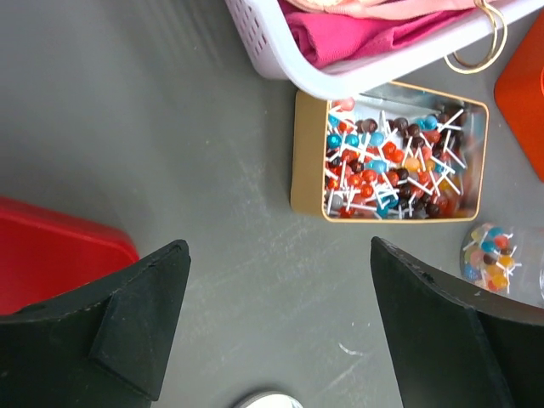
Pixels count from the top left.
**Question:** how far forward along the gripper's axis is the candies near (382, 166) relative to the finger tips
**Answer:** 15 cm

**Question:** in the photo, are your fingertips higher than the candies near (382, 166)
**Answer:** no

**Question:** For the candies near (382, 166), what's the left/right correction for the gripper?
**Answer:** 10 cm to the right

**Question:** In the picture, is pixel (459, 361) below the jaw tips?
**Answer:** yes

